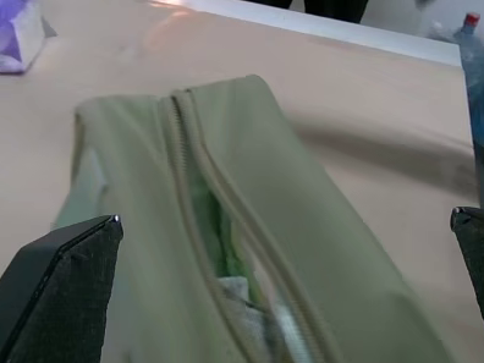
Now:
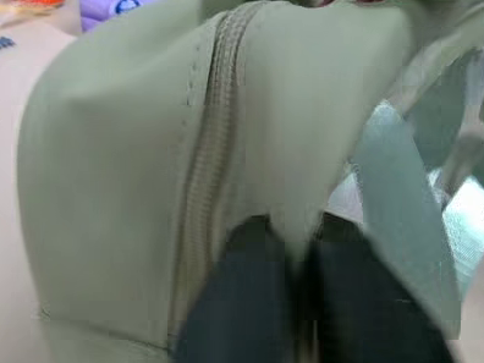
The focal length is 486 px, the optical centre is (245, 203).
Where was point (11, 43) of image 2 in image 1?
out of view
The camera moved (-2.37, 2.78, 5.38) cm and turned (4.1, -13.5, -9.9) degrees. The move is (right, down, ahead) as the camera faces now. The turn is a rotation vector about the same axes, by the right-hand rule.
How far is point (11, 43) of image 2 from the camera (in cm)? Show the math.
Same point in image 1: out of view, so can't triangulate
Estimated depth ≈ 47.9 cm
